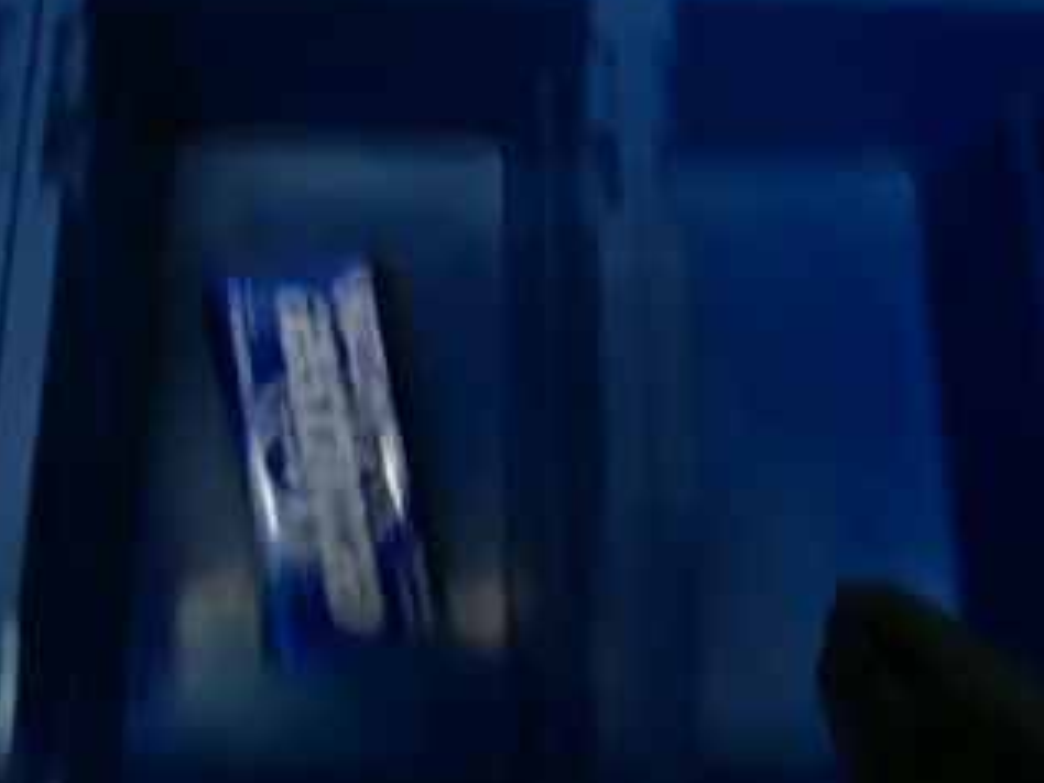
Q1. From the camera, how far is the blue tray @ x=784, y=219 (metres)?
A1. Approx. 0.263 metres

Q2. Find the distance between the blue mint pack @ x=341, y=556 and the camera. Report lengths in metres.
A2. Approx. 0.223 metres

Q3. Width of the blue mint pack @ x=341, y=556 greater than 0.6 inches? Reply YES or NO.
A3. YES

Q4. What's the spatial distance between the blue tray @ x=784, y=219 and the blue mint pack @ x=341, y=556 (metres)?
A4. Approx. 0.133 metres

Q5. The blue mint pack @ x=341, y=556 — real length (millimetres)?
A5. Approx. 79 millimetres

